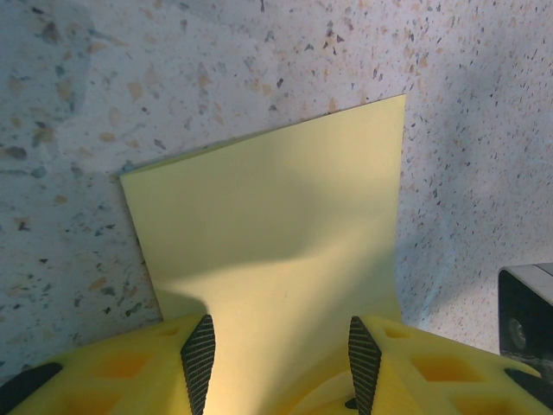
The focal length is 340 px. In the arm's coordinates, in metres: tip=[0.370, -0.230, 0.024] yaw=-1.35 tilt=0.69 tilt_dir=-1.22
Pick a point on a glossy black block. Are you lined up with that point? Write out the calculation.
Glossy black block: pixel (527, 320)
Spot straight below the gripper: (254, 306)
Gap right in the picture ≈ 0.068 m
Gap up in the picture ≈ -0.007 m
Picture right, in the arm's axes = (cos(yaw), sin(yaw)) = (cos(-1.35), sin(-1.35)) = (0.219, -0.976)
Picture up, in the arm's axes = (-sin(yaw), cos(yaw)) = (0.976, 0.219)
Move = gap right × picture right + gap up × picture up = 0.068 × (0.219, -0.976) + (-0.007) × (0.976, 0.219) = (0.008, -0.068) m
Goal = tip + move = (0.370, -0.230) + (0.008, -0.068) = (0.378, -0.298) m
Length of the move = √(0.008² + (-0.068)²) = 0.068 m
Lined up (within 0.02 m)? 0.068 ≥ 0.02, so no
